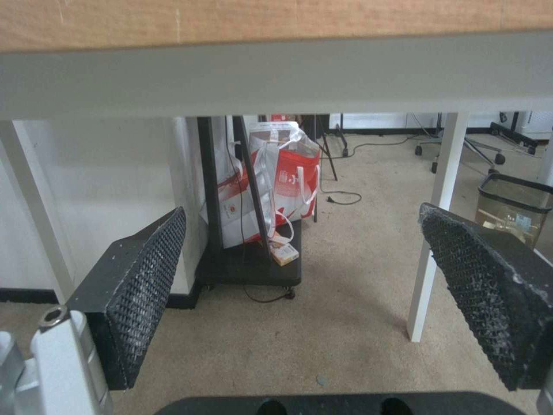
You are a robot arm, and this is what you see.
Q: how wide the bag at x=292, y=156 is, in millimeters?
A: About 230 mm across.
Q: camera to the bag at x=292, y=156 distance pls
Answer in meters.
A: It's roughly 1.169 m from the lens.
